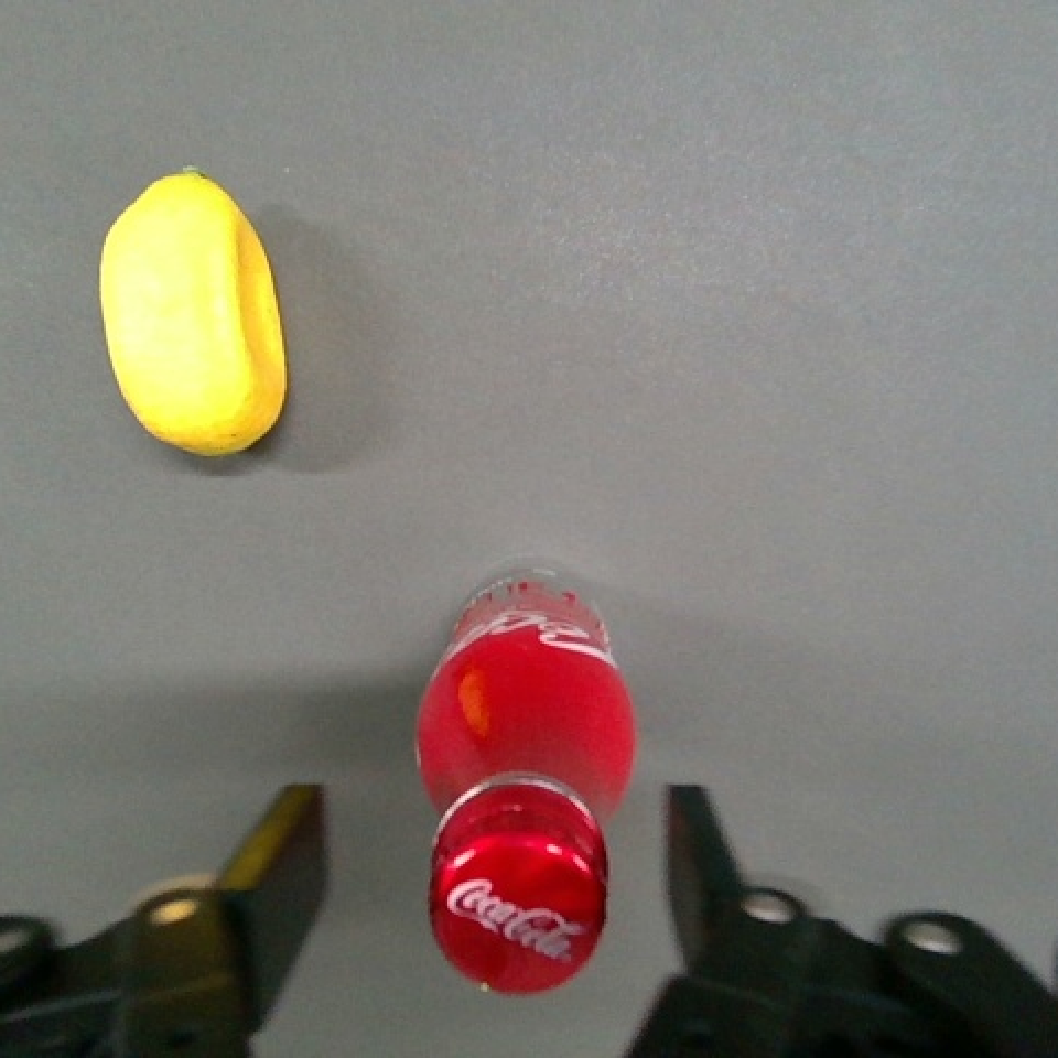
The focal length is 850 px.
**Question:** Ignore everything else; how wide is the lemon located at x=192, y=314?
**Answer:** about 5.0 cm

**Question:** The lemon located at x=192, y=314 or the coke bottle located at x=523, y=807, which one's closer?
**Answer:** the coke bottle

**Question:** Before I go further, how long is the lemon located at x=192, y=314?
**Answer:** about 8.1 cm

